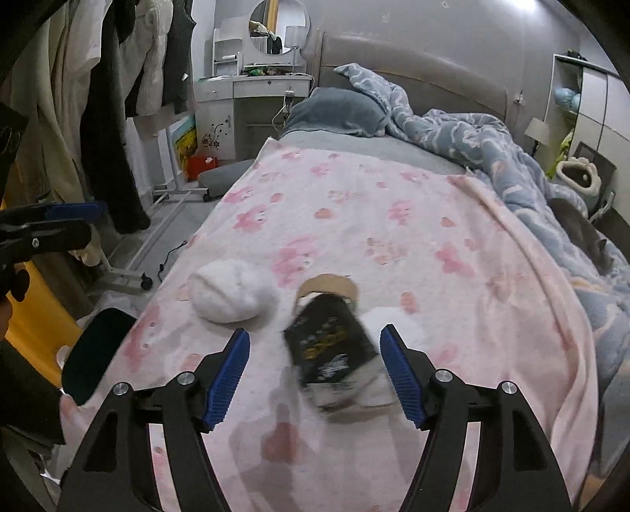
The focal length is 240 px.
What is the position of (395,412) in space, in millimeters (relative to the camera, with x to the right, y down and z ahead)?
(58, 105, 143)

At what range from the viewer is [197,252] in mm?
266

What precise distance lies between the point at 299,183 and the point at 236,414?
362 millimetres

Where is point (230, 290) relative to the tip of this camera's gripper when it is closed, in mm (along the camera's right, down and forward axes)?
(-61, -19, 36)

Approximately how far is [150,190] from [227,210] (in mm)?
1207

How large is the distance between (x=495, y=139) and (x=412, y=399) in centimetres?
74.0

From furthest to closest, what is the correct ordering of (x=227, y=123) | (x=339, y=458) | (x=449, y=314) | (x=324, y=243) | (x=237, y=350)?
1. (x=227, y=123)
2. (x=324, y=243)
3. (x=449, y=314)
4. (x=339, y=458)
5. (x=237, y=350)

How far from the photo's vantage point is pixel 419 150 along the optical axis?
2.460ft

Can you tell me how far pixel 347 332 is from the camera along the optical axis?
0.463ft

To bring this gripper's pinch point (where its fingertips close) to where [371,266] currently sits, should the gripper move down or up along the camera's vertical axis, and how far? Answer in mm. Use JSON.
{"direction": "up", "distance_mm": 35}

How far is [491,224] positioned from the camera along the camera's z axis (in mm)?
292

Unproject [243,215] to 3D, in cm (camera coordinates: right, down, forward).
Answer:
(-9.9, -7.0, 32.4)

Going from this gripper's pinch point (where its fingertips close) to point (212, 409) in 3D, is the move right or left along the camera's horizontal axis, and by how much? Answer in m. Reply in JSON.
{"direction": "left", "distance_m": 0.034}

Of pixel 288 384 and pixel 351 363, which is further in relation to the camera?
pixel 288 384

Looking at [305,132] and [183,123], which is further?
[183,123]

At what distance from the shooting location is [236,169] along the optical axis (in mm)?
1306

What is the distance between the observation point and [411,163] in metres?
0.59

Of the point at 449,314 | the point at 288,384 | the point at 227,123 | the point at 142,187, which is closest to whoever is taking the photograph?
the point at 288,384

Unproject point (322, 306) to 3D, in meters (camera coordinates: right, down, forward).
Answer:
(0.006, 0.028, 0.165)

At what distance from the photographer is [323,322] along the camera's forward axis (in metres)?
0.16

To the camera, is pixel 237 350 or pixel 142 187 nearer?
pixel 237 350

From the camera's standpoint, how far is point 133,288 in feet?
2.40

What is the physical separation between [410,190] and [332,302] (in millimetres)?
358

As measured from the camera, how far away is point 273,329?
0.627 ft

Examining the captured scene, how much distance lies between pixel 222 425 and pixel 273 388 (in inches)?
1.83

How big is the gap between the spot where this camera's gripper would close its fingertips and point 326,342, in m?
0.02

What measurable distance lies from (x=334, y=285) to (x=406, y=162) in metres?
0.57
